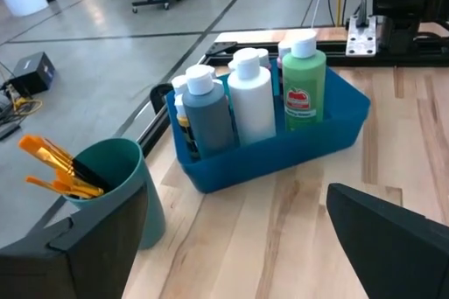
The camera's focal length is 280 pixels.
What's the span of the grey-blue bottle at (205,98) along its longest direction?
It measures roughly 10.6cm.
How far should the jaws open to grab the grey-blue bottle at (205,98)?
Just about 4.6cm.
teleop here, will the green bottle at (304,63) fit between the pads at 2cm open? (Y/N)
N.
What would a ruler say the white bottle at (249,84) is, lengthwise?
I'd say 11.4cm.
Find the true width of the white bottle at (249,84).
Approximately 4.4cm.
Tell me how long the green bottle at (304,63) is, end to end.
I'd put the green bottle at (304,63) at 11.1cm.
